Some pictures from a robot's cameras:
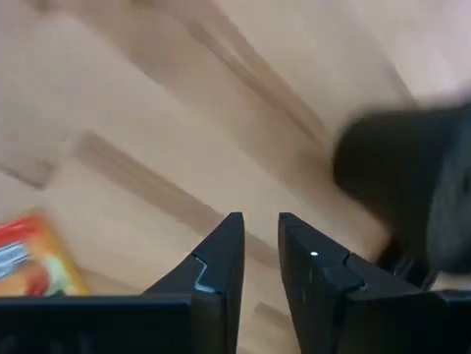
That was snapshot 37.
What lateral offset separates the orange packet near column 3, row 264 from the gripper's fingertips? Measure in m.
0.142 left
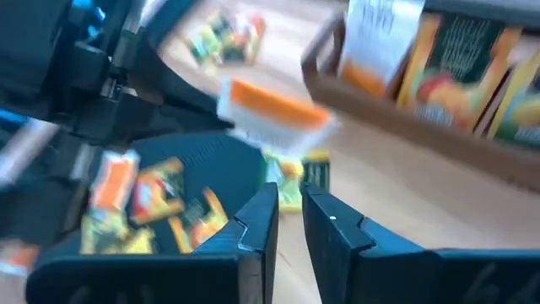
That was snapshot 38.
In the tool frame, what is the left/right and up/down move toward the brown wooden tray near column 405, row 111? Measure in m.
0.104 right, then 0.006 up
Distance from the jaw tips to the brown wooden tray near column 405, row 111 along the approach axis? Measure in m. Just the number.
0.130
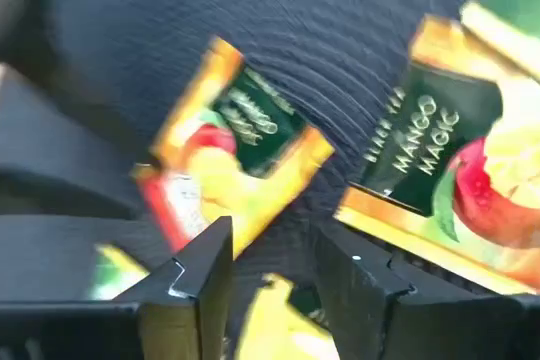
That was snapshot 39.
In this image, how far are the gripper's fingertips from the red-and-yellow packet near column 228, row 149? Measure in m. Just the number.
0.040
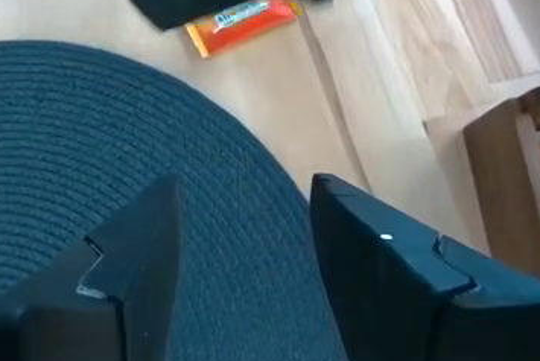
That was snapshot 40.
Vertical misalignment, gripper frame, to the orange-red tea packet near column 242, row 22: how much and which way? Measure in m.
0.006 up
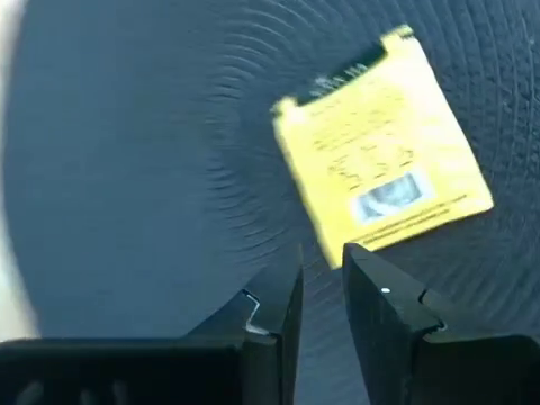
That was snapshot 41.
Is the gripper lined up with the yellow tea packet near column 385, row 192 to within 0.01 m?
nope
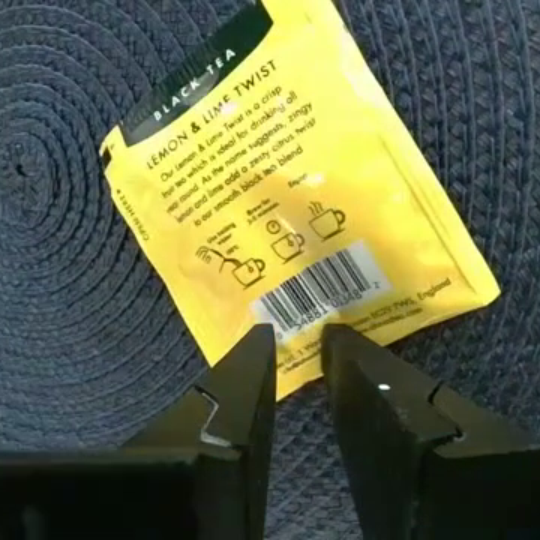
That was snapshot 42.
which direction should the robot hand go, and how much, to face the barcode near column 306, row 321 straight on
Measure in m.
0.002 left, then 0.010 up
